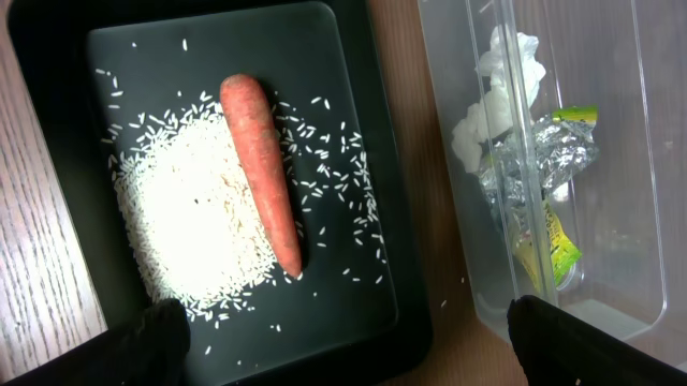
Starting from the current fingertip position, how should the arm move in the gripper frame to reach the carrot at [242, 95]? Reply in plain English. Answer: To get to the carrot: 6.4 centimeters to the left, 3.2 centimeters up and 15.0 centimeters forward.
what correction lines the end effector up with the black tray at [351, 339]? horizontal and vertical
Tell me briefly. Answer: Roughly 0.5 centimeters to the right and 14.5 centimeters down.
Along the approach axis only, how far from the fingertips to the black tray? Tell me briefly. Answer: About 11.9 centimeters, forward only.
